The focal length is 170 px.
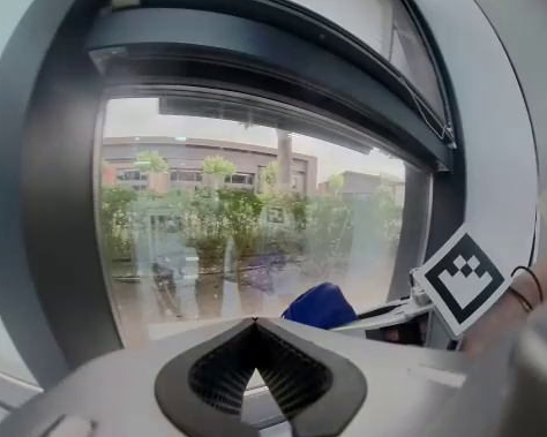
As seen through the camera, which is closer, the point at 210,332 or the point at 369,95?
the point at 210,332

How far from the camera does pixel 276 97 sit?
23.2 centimetres

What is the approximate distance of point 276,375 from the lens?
0.074m

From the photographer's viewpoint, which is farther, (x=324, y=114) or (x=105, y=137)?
(x=324, y=114)

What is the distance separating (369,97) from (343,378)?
0.338 metres

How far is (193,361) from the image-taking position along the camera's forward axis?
0.050m

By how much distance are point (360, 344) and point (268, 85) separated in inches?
11.33

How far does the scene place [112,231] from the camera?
0.619 feet

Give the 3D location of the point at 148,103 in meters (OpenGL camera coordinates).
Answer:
(-0.177, 0.175, -0.196)

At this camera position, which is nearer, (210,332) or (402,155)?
(210,332)

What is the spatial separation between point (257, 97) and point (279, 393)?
0.320 meters

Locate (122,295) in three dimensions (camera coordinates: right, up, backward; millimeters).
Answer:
(-239, -119, -202)

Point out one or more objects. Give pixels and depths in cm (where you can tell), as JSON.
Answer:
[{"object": "pane", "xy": [247, 232]}, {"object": "blue cloth", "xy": [321, 306], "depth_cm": 19.2}]

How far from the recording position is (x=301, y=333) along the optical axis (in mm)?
79

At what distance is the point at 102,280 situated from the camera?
16.0 centimetres

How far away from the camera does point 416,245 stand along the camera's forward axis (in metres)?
0.562

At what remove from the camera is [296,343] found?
6.9 cm

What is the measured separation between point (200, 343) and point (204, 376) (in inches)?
0.69
